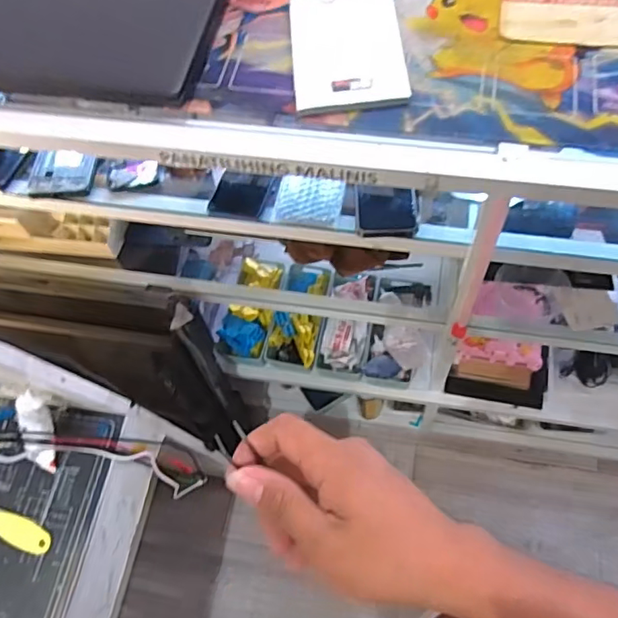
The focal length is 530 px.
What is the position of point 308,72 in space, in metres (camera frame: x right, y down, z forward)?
(0.000, -0.225, 0.505)

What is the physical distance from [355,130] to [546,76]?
0.185 m

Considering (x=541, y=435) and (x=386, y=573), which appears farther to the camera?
(x=541, y=435)

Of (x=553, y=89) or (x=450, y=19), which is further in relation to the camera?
(x=450, y=19)

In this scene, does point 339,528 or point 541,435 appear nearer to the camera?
point 339,528

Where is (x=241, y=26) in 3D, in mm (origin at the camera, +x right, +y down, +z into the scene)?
(-69, -290, 549)

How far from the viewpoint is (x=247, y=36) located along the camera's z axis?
543 mm

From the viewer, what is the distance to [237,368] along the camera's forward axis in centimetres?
123.2

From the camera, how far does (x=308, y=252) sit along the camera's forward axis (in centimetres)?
92.5

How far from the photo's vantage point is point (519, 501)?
4.267 ft

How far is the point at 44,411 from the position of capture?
648mm

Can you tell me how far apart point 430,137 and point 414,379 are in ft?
2.562

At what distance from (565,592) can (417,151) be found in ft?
1.156

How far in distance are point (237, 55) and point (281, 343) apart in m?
0.721

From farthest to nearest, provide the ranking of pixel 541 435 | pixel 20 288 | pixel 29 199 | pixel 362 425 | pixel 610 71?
1. pixel 362 425
2. pixel 541 435
3. pixel 20 288
4. pixel 29 199
5. pixel 610 71

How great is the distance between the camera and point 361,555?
292 mm

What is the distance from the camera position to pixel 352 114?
1.600 ft

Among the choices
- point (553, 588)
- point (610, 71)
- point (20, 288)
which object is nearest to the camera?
point (553, 588)

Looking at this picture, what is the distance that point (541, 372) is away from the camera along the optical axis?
1.136 metres

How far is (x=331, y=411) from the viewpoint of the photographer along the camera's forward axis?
1.423m

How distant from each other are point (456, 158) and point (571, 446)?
113.3cm

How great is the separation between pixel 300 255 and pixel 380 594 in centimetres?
70.4

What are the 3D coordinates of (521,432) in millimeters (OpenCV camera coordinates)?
(532, 307, 1302)
